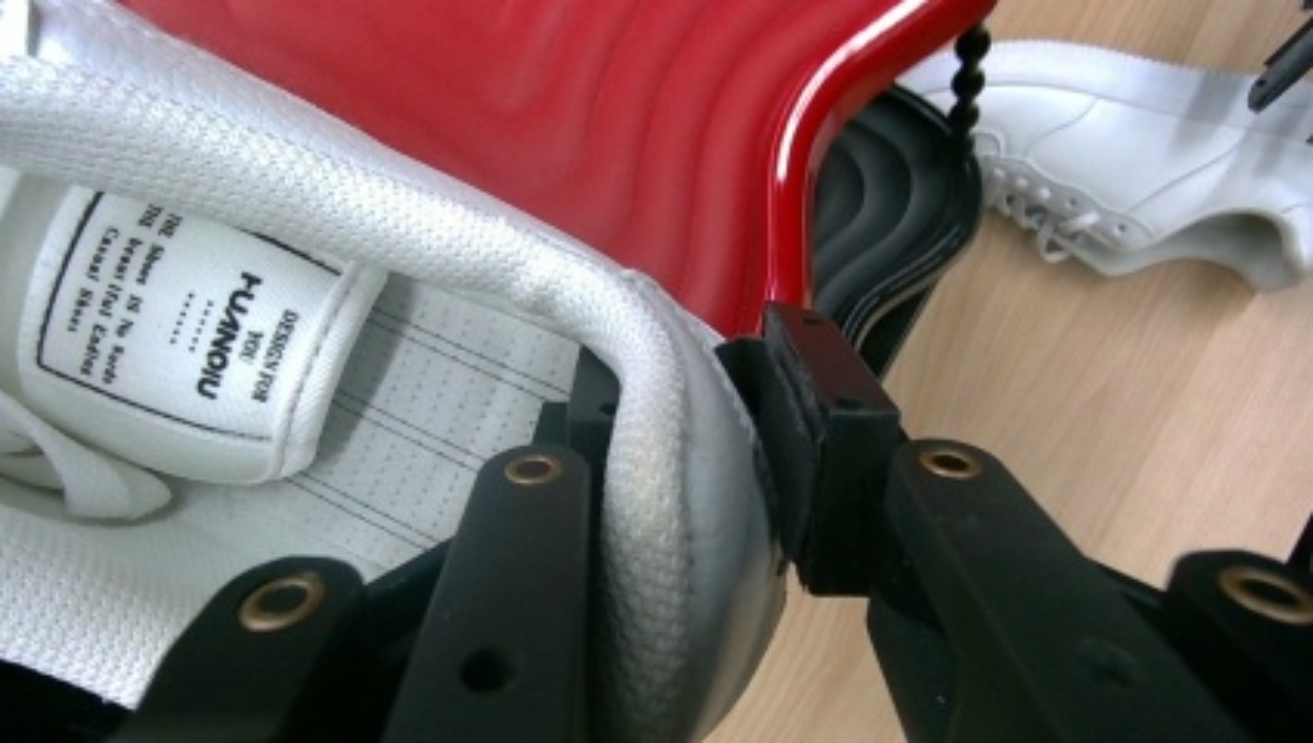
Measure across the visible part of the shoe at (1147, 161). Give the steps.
Actual span: about 12.0 cm
Edge pixels: (1137, 267), (1157, 64)
Span in the image = sqrt((1157 - 1137)^2 + (267 - 64)^2) = 204 px
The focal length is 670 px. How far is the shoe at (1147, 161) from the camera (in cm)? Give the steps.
Distance from the camera = focal length * actual span / span in the image = 670 * 12.0 / 204 = 39.4 cm
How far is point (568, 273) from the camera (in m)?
0.10
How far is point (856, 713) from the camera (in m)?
0.44
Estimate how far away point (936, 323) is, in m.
0.49
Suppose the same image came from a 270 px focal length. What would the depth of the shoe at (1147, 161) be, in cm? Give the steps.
Distance from the camera = focal length * actual span / span in the image = 270 * 12.0 / 204 = 15.9 cm
